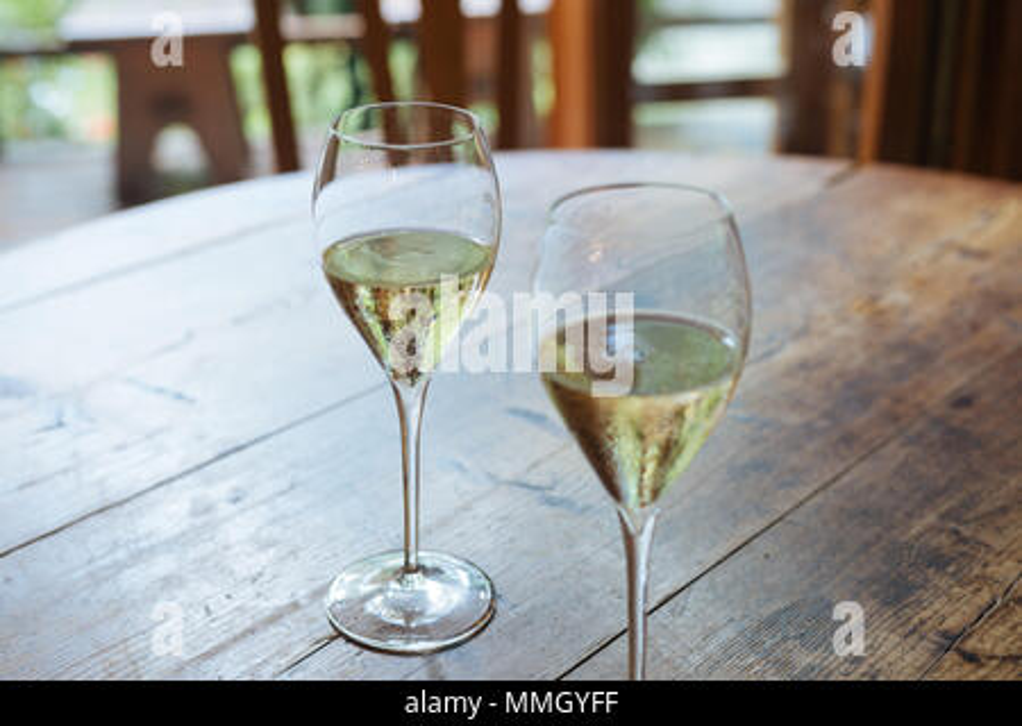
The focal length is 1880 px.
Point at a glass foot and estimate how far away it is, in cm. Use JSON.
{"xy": [409, 602], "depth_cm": 78.7}
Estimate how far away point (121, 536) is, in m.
0.834
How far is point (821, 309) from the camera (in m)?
1.074
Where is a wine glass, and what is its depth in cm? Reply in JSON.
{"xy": [405, 321], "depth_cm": 74.1}
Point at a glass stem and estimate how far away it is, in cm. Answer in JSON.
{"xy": [412, 463], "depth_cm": 79.2}
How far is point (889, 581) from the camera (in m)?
0.794
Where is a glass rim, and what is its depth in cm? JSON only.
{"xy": [643, 187], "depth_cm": 66.6}
